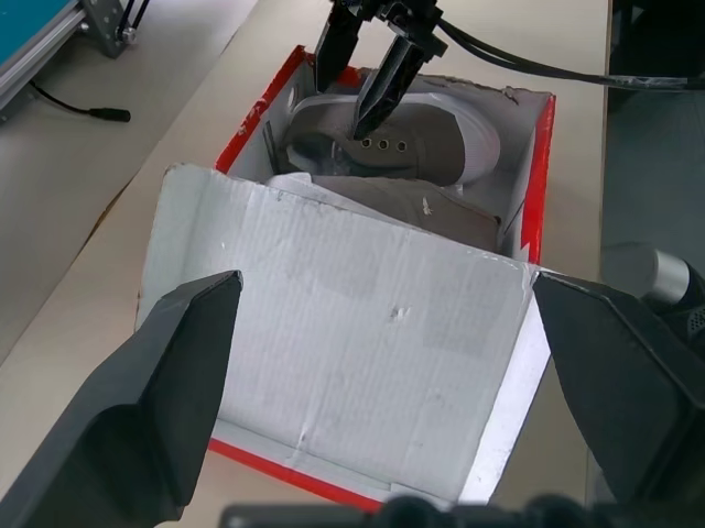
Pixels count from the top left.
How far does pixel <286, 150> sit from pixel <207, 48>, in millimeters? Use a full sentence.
From pixel <207, 48> to pixel <286, 150> it is 199mm.
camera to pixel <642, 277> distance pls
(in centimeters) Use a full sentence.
The distance from the camera to pixel <642, 277> is 44.1cm.
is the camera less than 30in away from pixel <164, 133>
yes
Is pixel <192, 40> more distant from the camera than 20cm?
yes
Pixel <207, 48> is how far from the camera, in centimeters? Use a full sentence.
Pixel <207, 48> appears at a camera distance of 42.5cm.
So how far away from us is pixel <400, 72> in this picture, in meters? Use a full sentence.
Relative to the camera, pixel <400, 72> sits at a depth of 0.272m.
